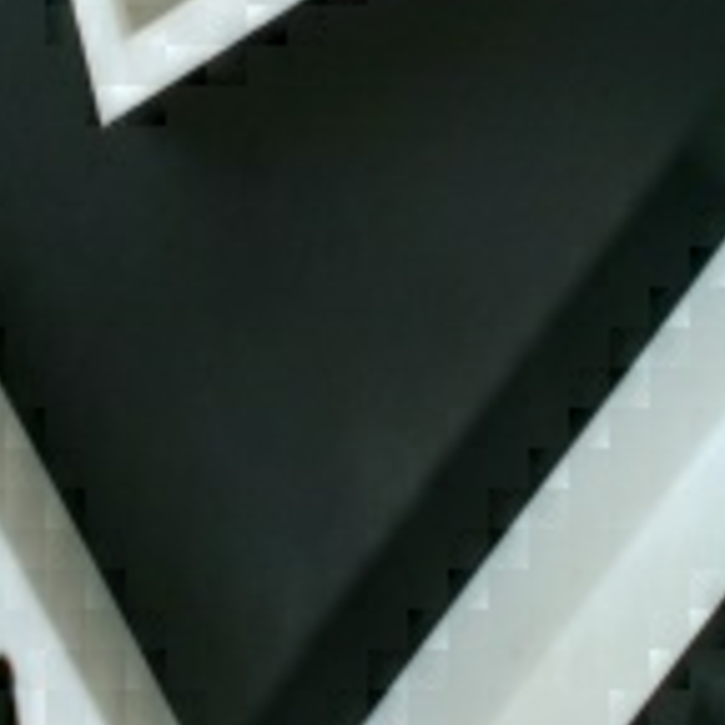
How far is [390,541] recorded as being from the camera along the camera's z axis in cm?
19.1

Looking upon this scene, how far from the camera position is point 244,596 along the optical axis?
18.6 centimetres

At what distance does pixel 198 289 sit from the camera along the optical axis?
0.17 metres

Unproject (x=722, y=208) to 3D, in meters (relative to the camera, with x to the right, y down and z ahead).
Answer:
(0.085, -0.021, 0.197)

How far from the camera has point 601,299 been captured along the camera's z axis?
0.19 meters

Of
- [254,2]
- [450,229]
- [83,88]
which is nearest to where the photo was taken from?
[254,2]

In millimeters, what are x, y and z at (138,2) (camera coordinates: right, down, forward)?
(-46, -42, 159)

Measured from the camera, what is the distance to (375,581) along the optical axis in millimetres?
192

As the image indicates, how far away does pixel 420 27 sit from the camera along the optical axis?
0.17m

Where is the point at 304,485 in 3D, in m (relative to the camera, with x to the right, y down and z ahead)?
(-0.013, 0.016, 0.185)

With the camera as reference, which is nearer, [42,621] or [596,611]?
[42,621]

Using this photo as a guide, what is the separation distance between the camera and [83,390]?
17.1 cm

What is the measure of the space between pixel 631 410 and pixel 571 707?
1.66 inches

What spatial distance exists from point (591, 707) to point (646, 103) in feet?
0.26

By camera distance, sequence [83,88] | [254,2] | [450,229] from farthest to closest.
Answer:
[450,229] > [83,88] > [254,2]

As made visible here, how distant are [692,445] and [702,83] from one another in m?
0.05

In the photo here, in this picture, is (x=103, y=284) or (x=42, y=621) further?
(x=103, y=284)

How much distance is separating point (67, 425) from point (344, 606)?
0.225 feet

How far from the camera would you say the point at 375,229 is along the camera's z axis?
17.9 centimetres

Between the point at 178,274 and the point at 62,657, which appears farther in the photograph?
the point at 178,274

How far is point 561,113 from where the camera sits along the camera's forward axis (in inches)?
7.27

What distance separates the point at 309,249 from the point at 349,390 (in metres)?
0.02

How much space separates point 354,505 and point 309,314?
29 millimetres
